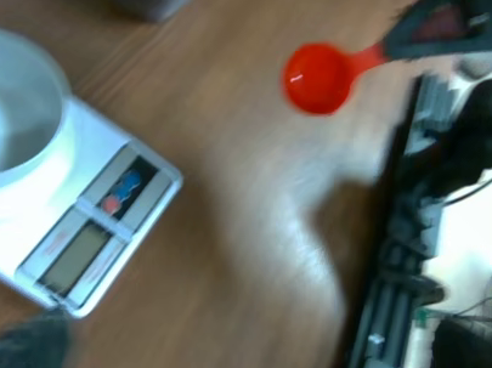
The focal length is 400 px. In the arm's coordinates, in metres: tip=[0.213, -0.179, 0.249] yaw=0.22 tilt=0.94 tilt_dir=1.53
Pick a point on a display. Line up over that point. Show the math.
Display: at (60, 277)
Spot straight below the gripper: (147, 363)
Offset right in the picture ≈ -0.076 m
Offset up in the picture ≈ 0.059 m
Picture right, in the arm's axes = (cos(yaw), sin(yaw)) = (cos(0.22), sin(0.22)) = (0.976, 0.218)
Picture up, in the arm's axes = (-sin(yaw), cos(yaw)) = (-0.218, 0.976)
Move = offset right · picture right + offset up · picture up = -0.076 · (0.976, 0.218) + 0.059 · (-0.218, 0.976) = (-0.087, 0.041) m
Target = tip + move = (0.213, -0.179) + (-0.087, 0.041) = (0.126, -0.138) m
Length of the move = √((-0.087)² + 0.041²) = 0.096 m
Already lined up (within 0.02 m)? 0.096 ≥ 0.02, so no
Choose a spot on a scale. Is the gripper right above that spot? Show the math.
Scale: at (84, 205)
Spot straight below the gripper: (147, 363)
Offset right in the picture ≈ -0.069 m
Offset up in the picture ≈ 0.119 m
Picture right, in the arm's axes = (cos(yaw), sin(yaw)) = (cos(0.22), sin(0.22)) = (0.976, 0.218)
Picture up, in the arm's axes = (-sin(yaw), cos(yaw)) = (-0.218, 0.976)
Move = offset right · picture right + offset up · picture up = -0.069 · (0.976, 0.218) + 0.119 · (-0.218, 0.976) = (-0.093, 0.101) m
Target = tip + move = (0.213, -0.179) + (-0.093, 0.101) = (0.120, -0.078) m
Length of the move = √((-0.093)² + 0.101²) = 0.137 m
Lined up (within 0.02 m)? 0.137 ≥ 0.02, so no
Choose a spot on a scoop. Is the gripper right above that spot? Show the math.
Scoop: at (322, 71)
Spot straight below the gripper: (147, 363)
Offset right in the picture ≈ 0.097 m
Offset up in the picture ≈ 0.214 m
Picture right, in the arm's axes = (cos(yaw), sin(yaw)) = (cos(0.22), sin(0.22)) = (0.976, 0.218)
Picture up, in the arm's axes = (-sin(yaw), cos(yaw)) = (-0.218, 0.976)
Move = offset right · picture right + offset up · picture up = 0.097 · (0.976, 0.218) + 0.214 · (-0.218, 0.976) = (0.048, 0.230) m
Target = tip + move = (0.213, -0.179) + (0.048, 0.230) = (0.261, 0.051) m
Length of the move = √(0.048² + 0.230²) = 0.235 m
Lined up (within 0.02 m)? 0.235 ≥ 0.02, so no
